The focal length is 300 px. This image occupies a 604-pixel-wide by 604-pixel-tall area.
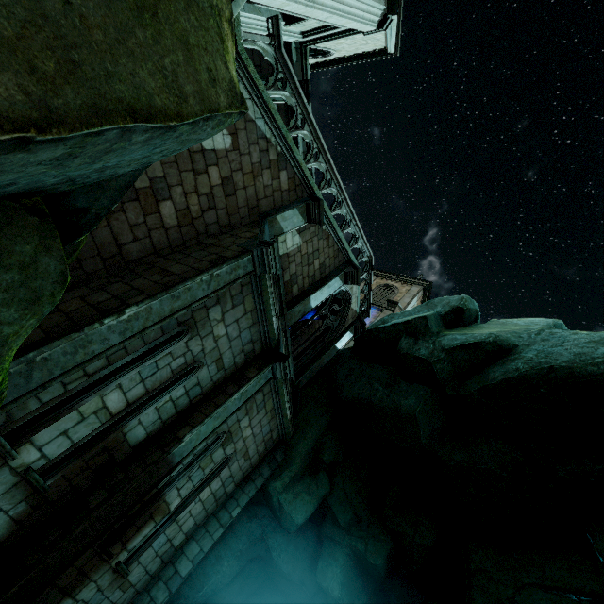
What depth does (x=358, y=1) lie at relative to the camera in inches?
301

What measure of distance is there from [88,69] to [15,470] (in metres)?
5.76

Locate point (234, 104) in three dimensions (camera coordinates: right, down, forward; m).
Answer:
(-0.51, -1.50, 2.30)

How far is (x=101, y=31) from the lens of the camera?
4.03 ft

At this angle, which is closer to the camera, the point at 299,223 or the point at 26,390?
the point at 26,390

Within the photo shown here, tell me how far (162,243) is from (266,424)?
243 inches

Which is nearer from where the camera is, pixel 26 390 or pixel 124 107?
pixel 124 107

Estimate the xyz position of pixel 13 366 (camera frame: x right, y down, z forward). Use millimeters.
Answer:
(-3437, 771, 3600)

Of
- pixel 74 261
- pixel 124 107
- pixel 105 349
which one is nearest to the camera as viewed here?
pixel 124 107

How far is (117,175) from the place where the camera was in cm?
241

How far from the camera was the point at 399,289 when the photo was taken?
26000mm

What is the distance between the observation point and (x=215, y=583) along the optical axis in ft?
28.6

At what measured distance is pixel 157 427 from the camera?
6.19 m

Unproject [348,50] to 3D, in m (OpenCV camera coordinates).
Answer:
(2.16, -11.65, 13.99)

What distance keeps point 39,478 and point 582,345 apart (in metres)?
10.8

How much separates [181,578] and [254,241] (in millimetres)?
8512

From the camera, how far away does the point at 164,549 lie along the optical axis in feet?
24.0

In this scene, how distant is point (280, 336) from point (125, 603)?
6.96 meters

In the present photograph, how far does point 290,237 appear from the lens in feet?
31.1

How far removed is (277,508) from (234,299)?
7057 mm

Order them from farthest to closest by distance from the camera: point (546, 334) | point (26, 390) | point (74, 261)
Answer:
point (546, 334) → point (74, 261) → point (26, 390)

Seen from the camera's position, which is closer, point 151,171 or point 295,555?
point 151,171

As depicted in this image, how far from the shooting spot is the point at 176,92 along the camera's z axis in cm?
166
